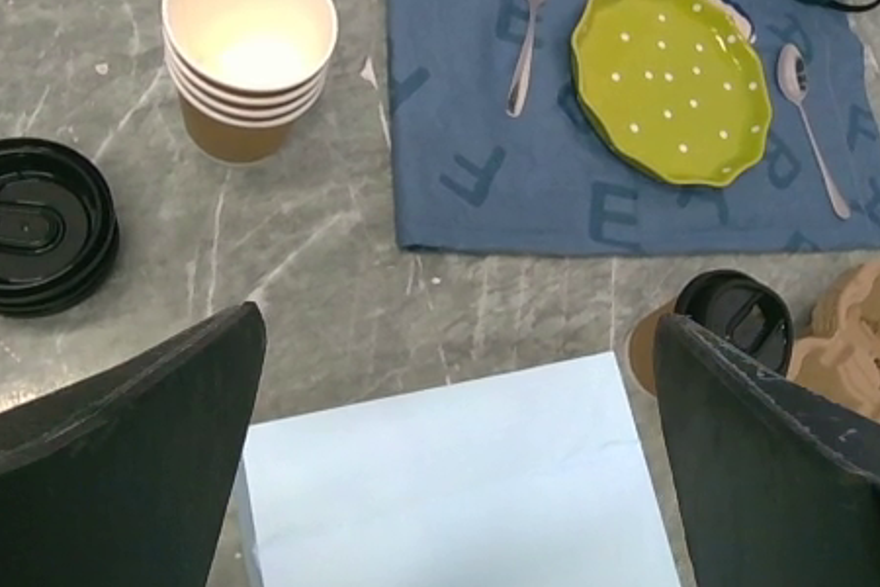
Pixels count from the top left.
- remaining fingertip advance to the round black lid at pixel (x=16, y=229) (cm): 17.4
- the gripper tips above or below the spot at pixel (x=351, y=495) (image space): above
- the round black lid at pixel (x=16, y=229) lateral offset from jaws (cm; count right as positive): -24.6
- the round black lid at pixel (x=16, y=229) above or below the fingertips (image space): above
